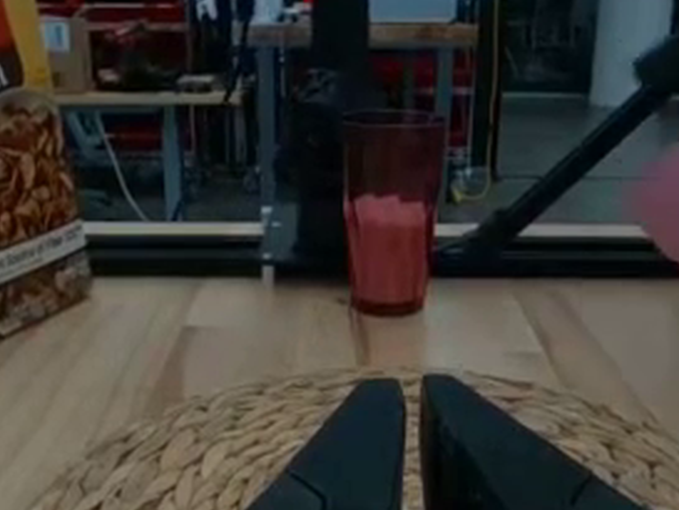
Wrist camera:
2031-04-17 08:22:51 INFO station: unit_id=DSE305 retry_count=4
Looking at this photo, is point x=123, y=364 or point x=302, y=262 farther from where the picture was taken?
Point x=302, y=262
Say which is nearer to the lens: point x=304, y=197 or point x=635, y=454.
Point x=635, y=454
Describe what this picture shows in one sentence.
Dark gripper fingers reach over a round woven mat on a wooden table, with a reddish see-through cup and a cereal box further back and a workshop-like room behind.
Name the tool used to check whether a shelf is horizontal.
A spirit level
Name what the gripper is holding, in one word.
Nothing
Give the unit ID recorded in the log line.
The unit ID is DSE305.
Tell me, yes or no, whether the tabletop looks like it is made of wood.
Yes, the tabletop has a light wood look.
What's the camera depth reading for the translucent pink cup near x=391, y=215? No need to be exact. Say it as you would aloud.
Sixty-four centimetres
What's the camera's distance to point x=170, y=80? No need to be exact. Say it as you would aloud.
Three hundred ten centimetres
